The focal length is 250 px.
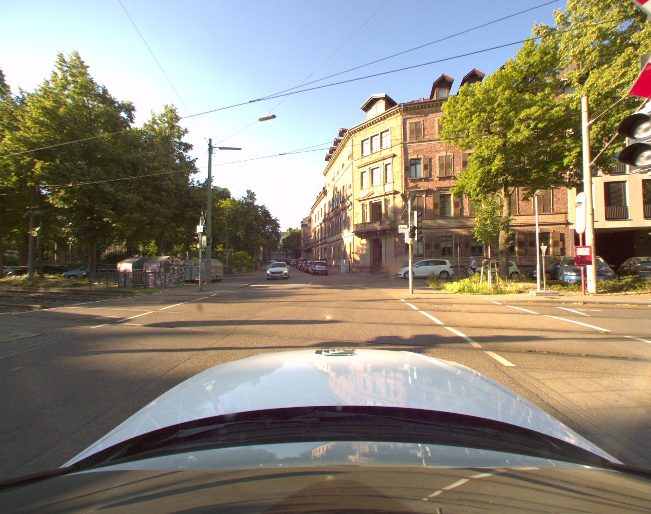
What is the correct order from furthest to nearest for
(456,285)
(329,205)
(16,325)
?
(329,205) > (456,285) > (16,325)

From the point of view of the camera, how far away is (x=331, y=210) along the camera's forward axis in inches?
1589

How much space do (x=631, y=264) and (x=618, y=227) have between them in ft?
40.6

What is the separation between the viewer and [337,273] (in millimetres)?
33754

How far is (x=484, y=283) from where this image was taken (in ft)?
41.2

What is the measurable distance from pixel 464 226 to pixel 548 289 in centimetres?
1361

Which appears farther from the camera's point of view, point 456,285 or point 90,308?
point 456,285

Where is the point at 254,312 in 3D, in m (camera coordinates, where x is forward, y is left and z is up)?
(7.38, 2.05, -1.59)

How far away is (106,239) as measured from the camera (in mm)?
18156

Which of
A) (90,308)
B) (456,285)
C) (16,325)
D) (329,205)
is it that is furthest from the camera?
(329,205)

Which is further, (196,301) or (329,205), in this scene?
(329,205)

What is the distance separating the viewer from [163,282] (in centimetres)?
1407

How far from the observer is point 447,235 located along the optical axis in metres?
23.6

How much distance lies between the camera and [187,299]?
34.2ft

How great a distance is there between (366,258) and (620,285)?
19152 millimetres

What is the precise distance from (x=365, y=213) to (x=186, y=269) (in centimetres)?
1892

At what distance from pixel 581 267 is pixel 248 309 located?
15079mm

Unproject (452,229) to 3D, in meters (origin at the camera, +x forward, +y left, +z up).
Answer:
(23.42, -12.20, 2.62)

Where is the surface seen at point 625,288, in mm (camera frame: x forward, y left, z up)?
(9791, -12208, -1268)

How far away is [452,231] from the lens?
2345 centimetres

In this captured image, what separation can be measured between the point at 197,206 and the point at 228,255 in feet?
56.6

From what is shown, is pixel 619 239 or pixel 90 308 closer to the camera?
pixel 90 308

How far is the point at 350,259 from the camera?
31.0 m
